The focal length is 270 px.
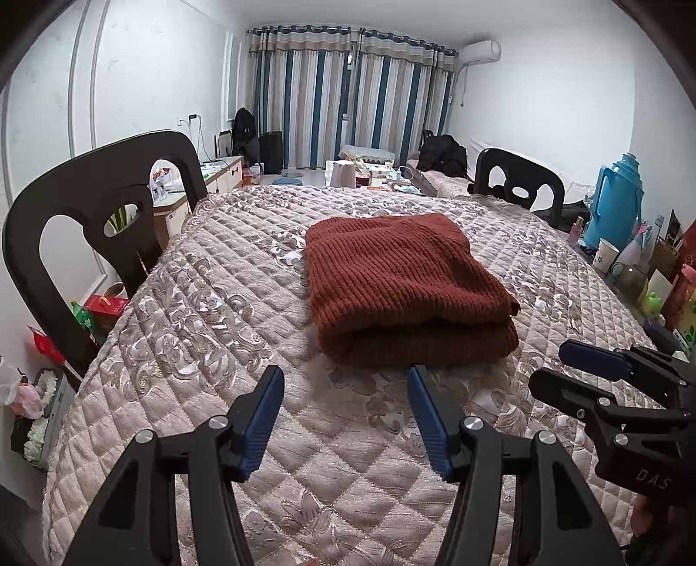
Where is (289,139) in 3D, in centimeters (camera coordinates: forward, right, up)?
(360.1, -84.1, 249.7)

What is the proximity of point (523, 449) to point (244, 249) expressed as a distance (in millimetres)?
347

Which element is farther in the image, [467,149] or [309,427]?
[467,149]

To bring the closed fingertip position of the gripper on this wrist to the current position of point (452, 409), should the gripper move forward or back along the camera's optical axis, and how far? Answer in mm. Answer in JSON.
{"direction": "back", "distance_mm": 47}

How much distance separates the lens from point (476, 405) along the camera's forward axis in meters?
0.182

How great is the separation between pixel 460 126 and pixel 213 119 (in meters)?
3.440

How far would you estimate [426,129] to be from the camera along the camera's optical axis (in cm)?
344.4

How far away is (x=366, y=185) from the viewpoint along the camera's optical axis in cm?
162.2

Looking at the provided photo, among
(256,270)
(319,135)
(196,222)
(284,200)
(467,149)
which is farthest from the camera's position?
(319,135)

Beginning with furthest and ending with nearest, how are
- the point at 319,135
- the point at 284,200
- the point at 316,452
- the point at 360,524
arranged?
the point at 319,135, the point at 284,200, the point at 316,452, the point at 360,524

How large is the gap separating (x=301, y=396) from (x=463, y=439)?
13.3cm

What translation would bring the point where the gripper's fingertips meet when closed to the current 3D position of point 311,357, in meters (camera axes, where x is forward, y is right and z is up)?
(0.081, -0.026, -0.012)

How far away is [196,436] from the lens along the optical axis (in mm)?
68

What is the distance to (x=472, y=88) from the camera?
8.671 feet

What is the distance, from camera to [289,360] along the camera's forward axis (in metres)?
0.206

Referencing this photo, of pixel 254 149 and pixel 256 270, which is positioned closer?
pixel 256 270

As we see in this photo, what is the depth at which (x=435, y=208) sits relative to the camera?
0.539 metres

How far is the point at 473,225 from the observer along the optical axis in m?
0.493

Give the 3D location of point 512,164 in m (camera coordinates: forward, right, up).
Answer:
(0.627, 0.520, 0.415)

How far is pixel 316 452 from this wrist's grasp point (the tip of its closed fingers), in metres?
0.067

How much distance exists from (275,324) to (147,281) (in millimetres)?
187

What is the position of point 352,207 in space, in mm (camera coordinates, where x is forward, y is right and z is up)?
(489, 16, 176)

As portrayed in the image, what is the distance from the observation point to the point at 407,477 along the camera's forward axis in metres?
0.139

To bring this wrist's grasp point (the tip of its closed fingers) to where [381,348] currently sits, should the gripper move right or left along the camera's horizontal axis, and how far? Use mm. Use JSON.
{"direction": "right", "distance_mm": 28}

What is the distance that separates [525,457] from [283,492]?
0.132 meters

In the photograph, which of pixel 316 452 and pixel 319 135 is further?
pixel 319 135

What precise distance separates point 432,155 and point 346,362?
3.352 metres
